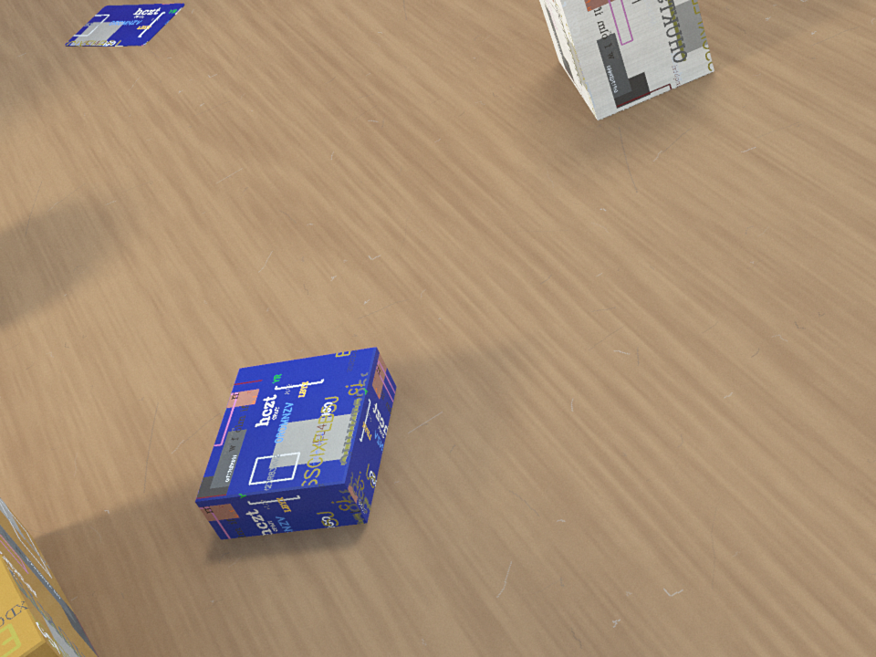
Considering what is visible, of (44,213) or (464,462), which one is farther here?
(44,213)

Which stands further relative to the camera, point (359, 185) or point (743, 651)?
point (359, 185)

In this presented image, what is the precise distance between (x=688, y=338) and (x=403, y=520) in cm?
14.5

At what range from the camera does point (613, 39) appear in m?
0.709

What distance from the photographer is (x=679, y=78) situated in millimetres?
731

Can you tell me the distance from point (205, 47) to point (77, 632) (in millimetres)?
514

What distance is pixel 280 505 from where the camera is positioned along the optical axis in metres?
0.576

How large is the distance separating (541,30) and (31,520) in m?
0.408

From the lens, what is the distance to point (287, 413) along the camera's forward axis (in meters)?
0.603

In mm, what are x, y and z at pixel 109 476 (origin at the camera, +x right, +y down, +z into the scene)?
(-156, 70, 656)

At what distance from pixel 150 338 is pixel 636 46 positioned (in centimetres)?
29.6

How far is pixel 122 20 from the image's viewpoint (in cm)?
104.2

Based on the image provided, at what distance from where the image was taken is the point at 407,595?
54.2 centimetres

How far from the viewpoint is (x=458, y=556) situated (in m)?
0.548

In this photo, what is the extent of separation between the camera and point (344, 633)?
0.539 metres

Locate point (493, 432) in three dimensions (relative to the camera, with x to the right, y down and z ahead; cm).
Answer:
(2.4, 4.4, 59.3)

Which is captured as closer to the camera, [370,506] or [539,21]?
[370,506]
